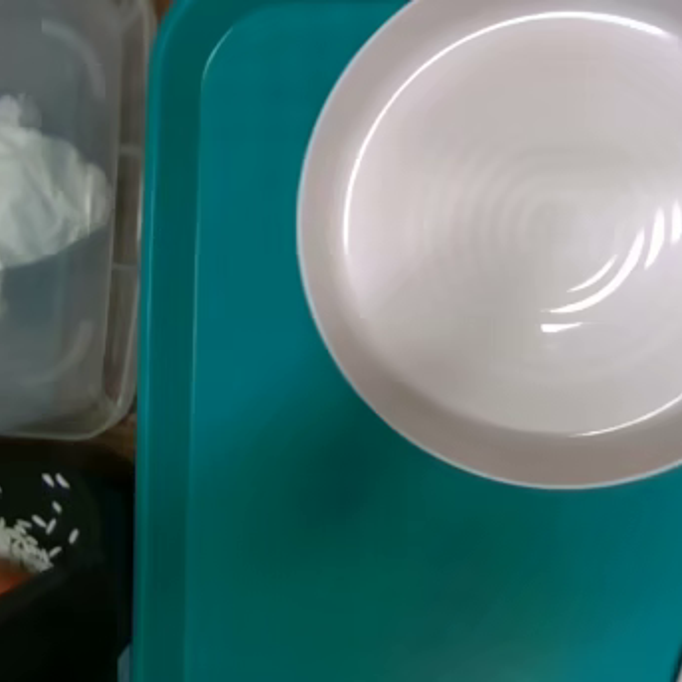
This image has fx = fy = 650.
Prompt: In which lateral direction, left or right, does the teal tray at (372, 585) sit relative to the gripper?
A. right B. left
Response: B

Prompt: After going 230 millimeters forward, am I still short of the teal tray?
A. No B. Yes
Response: A

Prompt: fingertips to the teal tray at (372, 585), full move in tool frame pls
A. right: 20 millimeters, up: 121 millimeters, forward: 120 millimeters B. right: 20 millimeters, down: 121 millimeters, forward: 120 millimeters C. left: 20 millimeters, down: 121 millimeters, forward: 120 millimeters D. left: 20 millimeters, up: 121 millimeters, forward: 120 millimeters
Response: C

